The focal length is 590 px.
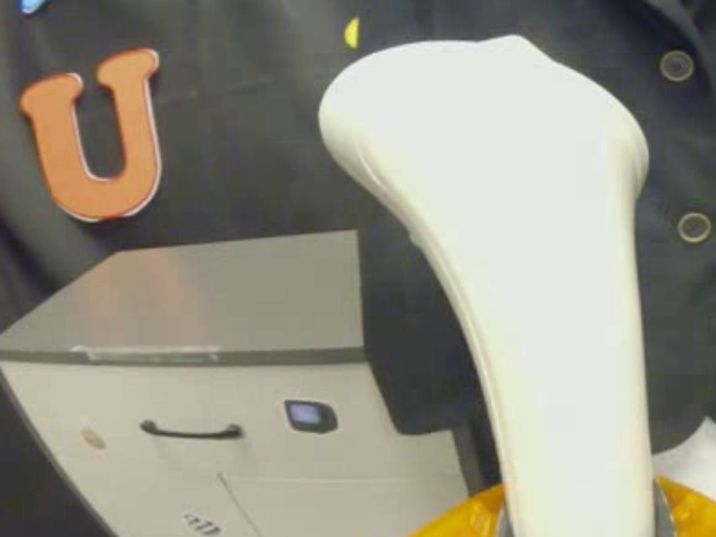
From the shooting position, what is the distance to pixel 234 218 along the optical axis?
36.52 inches

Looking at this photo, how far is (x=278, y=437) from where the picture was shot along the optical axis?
0.520 m

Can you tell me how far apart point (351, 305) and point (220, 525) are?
345 millimetres

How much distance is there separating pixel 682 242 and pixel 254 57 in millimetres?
710

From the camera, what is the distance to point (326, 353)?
0.469 metres

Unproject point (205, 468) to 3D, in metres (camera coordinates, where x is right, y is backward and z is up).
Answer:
(-0.174, -0.559, -0.225)

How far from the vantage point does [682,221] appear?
13.67 inches

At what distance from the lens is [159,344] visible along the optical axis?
0.513 meters

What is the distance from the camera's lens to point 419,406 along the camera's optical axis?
0.427m

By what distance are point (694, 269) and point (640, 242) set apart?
0.155ft

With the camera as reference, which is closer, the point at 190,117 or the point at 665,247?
the point at 665,247

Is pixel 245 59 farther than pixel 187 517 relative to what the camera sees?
Yes

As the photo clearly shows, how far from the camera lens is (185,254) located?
770 millimetres

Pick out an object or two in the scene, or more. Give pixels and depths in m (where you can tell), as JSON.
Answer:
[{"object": "grey cabinet", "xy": [232, 410], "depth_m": 0.515}, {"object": "white garment steamer", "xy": [543, 318]}]

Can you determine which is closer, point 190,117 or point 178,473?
point 178,473

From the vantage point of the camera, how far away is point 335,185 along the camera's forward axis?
0.888 meters

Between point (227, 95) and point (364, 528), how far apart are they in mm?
697

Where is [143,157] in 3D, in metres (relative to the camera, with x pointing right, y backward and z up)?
(-0.372, -0.913, 0.193)
